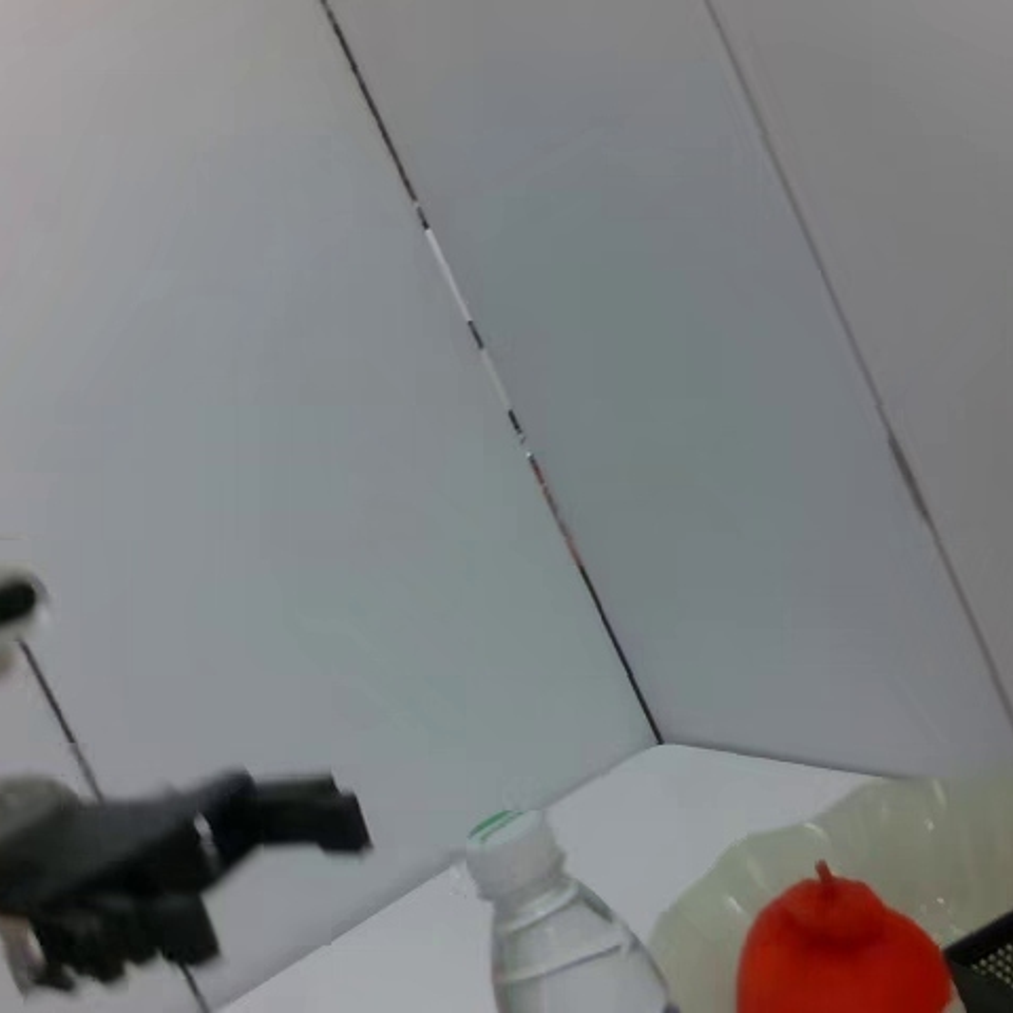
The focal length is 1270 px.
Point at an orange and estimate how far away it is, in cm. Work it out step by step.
Location: (834, 952)
Edges: (746, 937), (929, 937)
Span in pixels = 929 - 746 = 183 px
Actual span: about 7.3 cm
Depth = focal length * actual span / span in pixels = 1270 * 7.3 / 183 = 50.7 cm
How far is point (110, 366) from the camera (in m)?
0.907
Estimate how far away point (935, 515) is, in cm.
65.6
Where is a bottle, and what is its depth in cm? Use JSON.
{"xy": [541, 921], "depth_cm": 43.2}
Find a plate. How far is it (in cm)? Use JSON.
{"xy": [976, 826], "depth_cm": 60.0}
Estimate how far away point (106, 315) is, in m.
0.907
